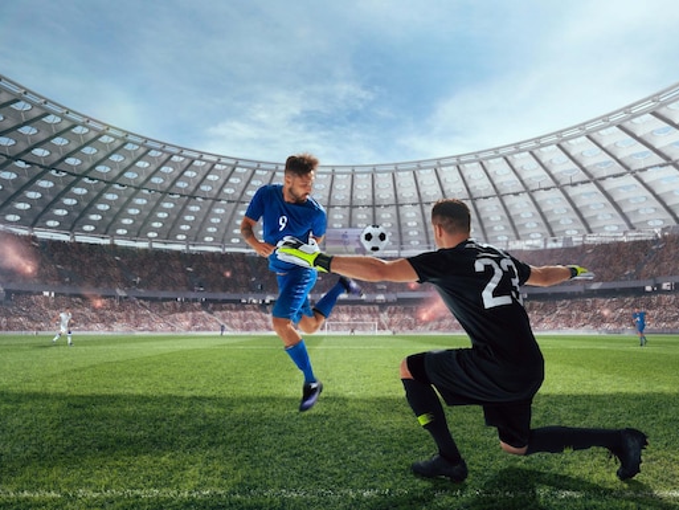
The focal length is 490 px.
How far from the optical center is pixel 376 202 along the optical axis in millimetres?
44870

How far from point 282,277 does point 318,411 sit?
153 cm

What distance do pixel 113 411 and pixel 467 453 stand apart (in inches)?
148

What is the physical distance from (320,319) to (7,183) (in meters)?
39.4

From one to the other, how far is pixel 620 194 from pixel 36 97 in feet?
130

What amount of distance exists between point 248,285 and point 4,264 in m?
23.7

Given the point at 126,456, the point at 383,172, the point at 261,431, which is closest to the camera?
the point at 126,456

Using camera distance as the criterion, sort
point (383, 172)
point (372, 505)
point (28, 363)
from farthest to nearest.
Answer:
point (383, 172) → point (28, 363) → point (372, 505)

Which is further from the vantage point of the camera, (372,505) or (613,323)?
(613,323)

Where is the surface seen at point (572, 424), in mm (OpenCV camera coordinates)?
(2294, 1668, 4837)

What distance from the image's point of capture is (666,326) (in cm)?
3893

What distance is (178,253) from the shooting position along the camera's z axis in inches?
2217

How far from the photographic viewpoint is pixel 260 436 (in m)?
4.28

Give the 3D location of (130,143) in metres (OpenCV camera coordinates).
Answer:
(-14.11, -7.50, 33.18)

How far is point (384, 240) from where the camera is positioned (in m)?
5.25

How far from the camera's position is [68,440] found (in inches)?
161

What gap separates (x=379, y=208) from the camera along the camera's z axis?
153 feet

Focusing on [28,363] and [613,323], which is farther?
[613,323]

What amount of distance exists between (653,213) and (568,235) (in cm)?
916

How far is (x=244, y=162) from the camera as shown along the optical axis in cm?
3685

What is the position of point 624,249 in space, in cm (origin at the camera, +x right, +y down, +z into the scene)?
(2814, -52, 4855)

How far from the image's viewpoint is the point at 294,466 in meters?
3.42
